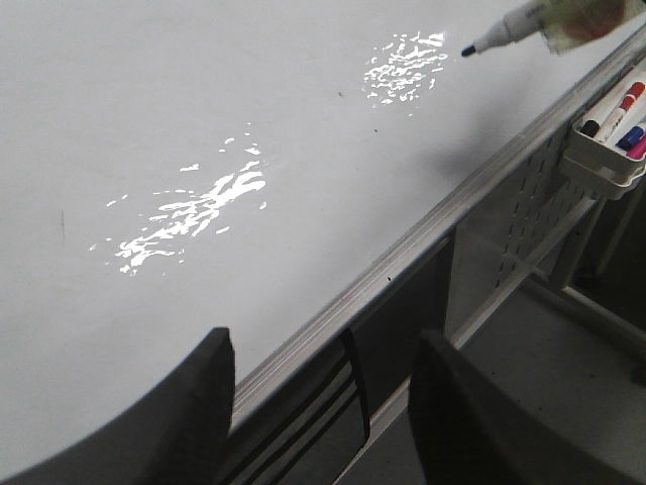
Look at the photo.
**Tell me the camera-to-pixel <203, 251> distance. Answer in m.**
0.277

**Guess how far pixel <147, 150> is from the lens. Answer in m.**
0.265

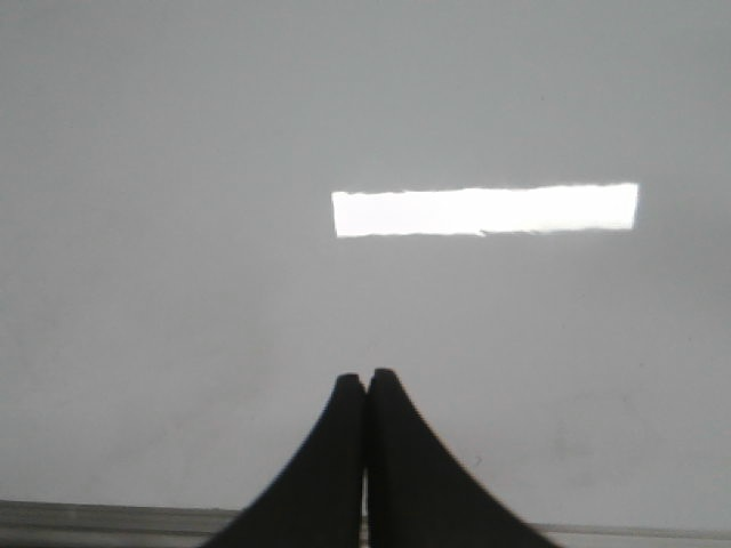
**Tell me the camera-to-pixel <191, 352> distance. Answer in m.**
0.284

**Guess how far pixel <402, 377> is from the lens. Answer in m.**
0.268

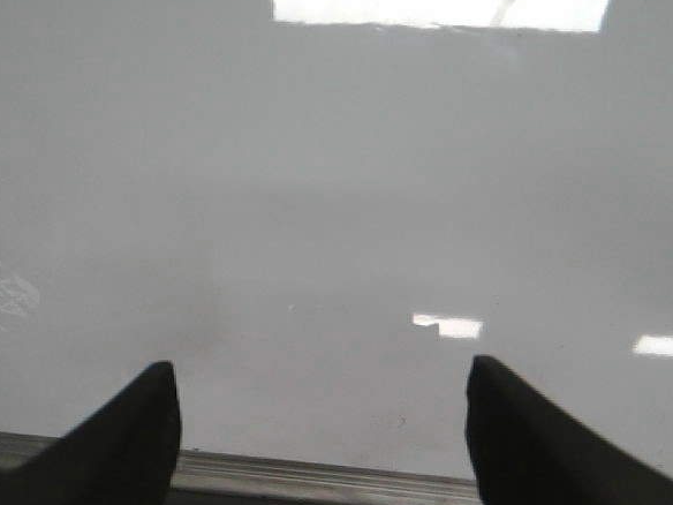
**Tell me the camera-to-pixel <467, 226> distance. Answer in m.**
0.285

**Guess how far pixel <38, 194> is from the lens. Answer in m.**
0.294

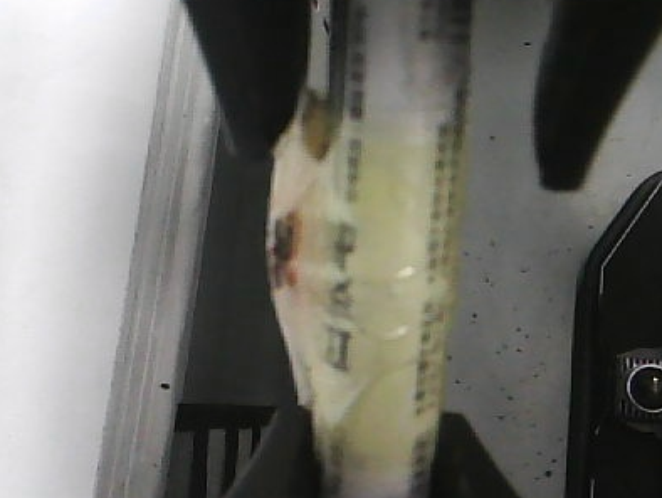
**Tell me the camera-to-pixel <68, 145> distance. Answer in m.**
0.242

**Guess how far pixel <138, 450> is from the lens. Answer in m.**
0.244

